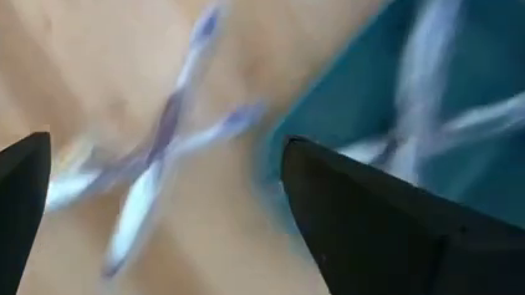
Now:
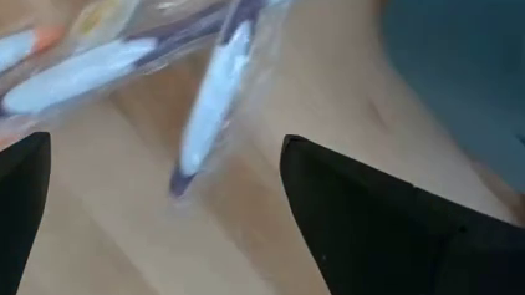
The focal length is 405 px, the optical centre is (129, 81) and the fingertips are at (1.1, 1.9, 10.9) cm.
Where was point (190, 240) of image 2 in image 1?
out of view
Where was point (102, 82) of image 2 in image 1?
[70, 197]
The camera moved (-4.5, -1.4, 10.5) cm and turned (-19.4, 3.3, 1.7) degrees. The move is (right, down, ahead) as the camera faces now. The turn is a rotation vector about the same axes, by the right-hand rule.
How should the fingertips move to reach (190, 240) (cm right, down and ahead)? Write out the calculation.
Same point in image 1: out of view, so can't triangulate
Depth by eye ≈ 18.7 cm
Right of the camera = (x - centre x) · depth / focal length = (190 - 129) · 18.7 / 405 = 2.8 cm
Down from the camera = (y - centre y) · depth / focal length = (240 - 81) · 18.7 / 405 = 7.3 cm
From the fingertips = (right, down, depth) - fingertips = (2.8, 7.3, 18.7) - (1.1, 1.9, 10.9) = (1.7, 5.4, 7.8) cm
Between the fingers? no
